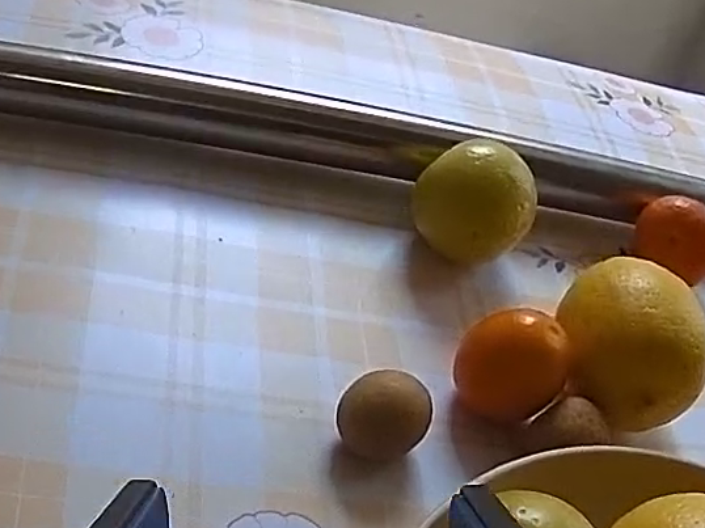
Q1. So between the large yellow fruit at 637,329 and the small brown fruit at 383,413, which one is the smaller item in reality?
A1. the small brown fruit

Q2. To get to the small brown fruit at 383,413, must the large yellow fruit at 637,329 move right or left in the picture?
A2. left

Q3. Starting at the large yellow fruit at 637,329 in the picture, would you move down or up to reach the small brown fruit at 383,413?
A3. down

